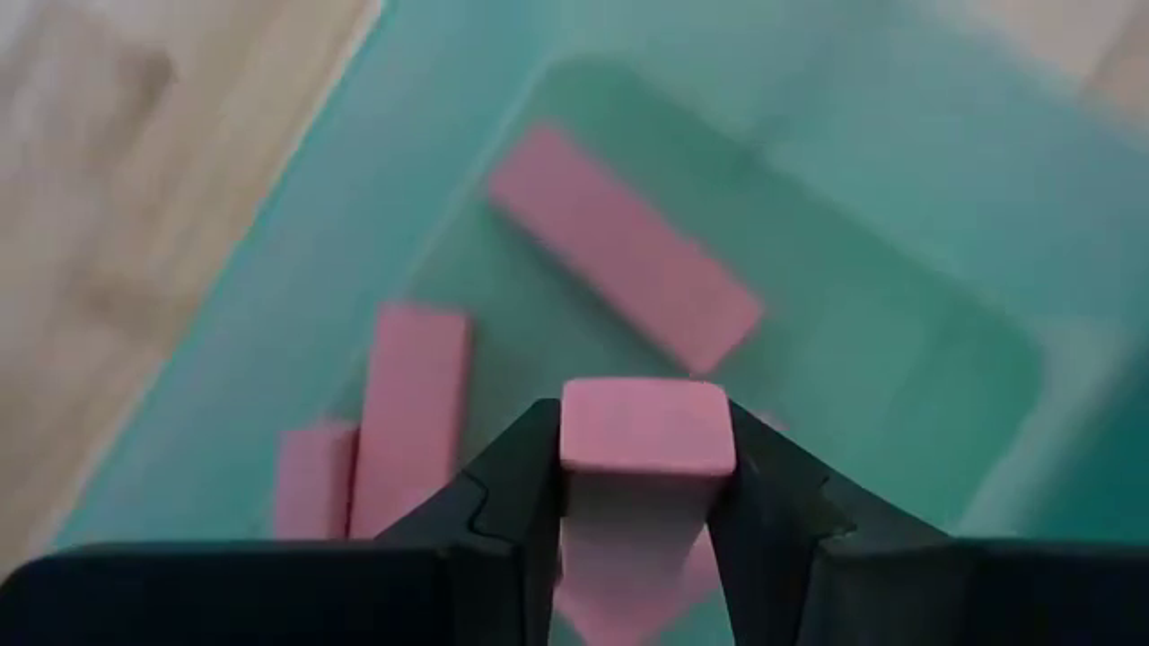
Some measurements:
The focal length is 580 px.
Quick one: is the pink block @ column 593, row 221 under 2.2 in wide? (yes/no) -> yes
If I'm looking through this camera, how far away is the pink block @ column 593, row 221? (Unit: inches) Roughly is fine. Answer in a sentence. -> Measured from the camera, the pink block @ column 593, row 221 is 6 in away.
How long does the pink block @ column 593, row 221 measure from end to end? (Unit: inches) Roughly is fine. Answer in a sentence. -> Tip to tip, the pink block @ column 593, row 221 measures about 3 in.
